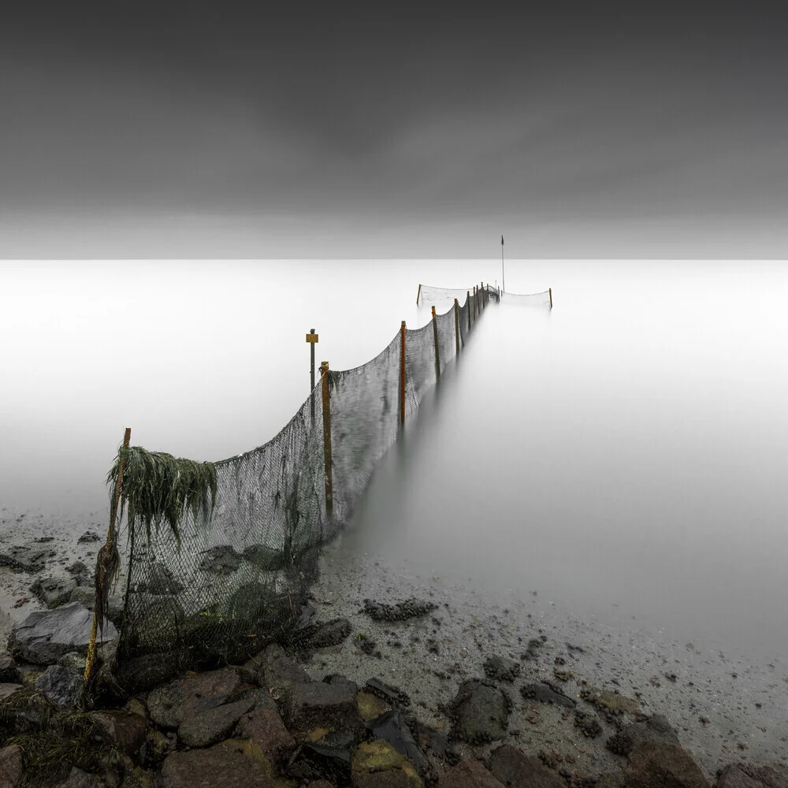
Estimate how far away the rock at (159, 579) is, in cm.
439.8
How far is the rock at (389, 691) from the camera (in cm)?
437.9
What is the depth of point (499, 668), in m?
4.75
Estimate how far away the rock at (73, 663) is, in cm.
422.7
